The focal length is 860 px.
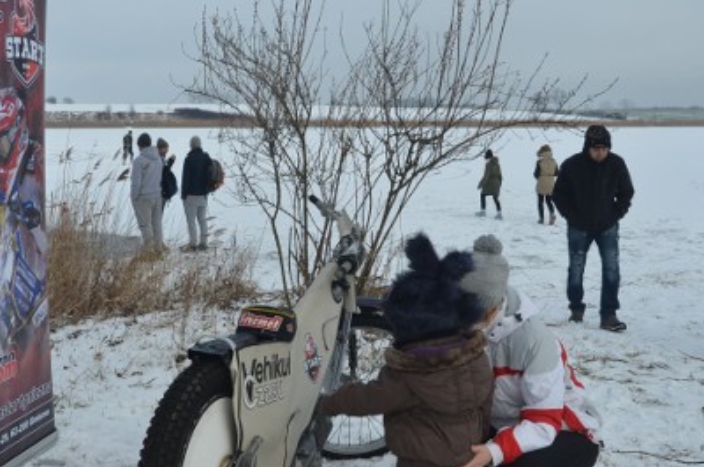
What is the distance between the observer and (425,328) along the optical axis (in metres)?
2.87

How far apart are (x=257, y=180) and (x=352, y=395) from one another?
463 centimetres

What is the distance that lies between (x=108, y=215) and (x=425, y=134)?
134 inches

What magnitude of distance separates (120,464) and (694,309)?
5739mm

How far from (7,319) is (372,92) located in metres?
3.48

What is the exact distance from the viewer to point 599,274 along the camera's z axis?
390 inches

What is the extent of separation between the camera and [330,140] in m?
6.45

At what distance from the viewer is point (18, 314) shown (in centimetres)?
372

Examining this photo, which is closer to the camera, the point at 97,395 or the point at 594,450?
the point at 594,450

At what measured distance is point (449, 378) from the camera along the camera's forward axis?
2.91 metres

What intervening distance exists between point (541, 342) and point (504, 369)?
184 millimetres

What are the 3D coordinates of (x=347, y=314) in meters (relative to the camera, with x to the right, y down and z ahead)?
(-0.02, 0.33, 3.55)

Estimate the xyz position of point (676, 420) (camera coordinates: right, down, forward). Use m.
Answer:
(1.74, 1.01, 4.82)

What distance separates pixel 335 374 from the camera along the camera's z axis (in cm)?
357

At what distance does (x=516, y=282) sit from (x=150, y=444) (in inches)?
286

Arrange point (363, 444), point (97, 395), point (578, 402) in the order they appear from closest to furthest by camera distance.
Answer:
1. point (578, 402)
2. point (363, 444)
3. point (97, 395)

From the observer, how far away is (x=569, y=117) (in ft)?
21.4

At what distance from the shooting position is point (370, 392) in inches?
116

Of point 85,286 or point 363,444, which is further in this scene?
point 85,286

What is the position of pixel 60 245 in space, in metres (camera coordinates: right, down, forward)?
(-2.48, 0.11, 7.15)

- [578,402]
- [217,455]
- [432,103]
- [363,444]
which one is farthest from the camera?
[432,103]

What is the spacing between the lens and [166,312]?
7.00 meters

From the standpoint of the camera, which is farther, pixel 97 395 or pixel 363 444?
pixel 97 395
